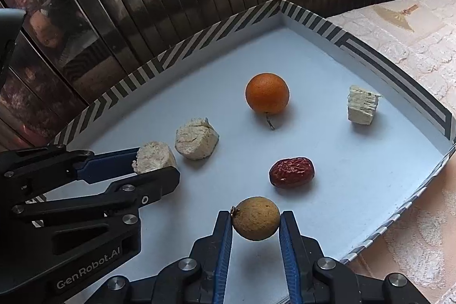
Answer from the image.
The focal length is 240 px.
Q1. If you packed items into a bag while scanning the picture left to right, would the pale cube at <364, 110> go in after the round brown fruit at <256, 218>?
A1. yes

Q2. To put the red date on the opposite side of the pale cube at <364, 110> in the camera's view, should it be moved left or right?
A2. right

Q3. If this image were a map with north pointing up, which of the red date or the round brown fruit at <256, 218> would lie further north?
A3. the red date

